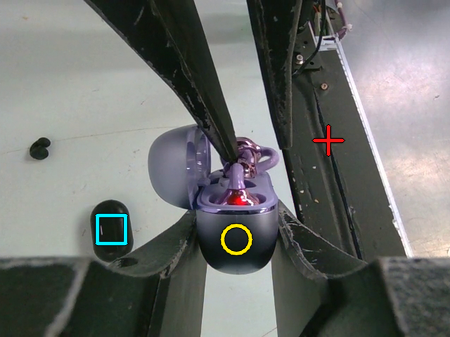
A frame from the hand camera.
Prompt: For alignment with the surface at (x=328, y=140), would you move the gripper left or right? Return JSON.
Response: {"estimate": "right"}

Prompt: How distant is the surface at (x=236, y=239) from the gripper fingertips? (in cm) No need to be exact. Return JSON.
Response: {"estimate_cm": 6}

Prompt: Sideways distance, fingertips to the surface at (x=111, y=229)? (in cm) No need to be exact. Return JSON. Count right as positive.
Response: {"right_cm": -14}

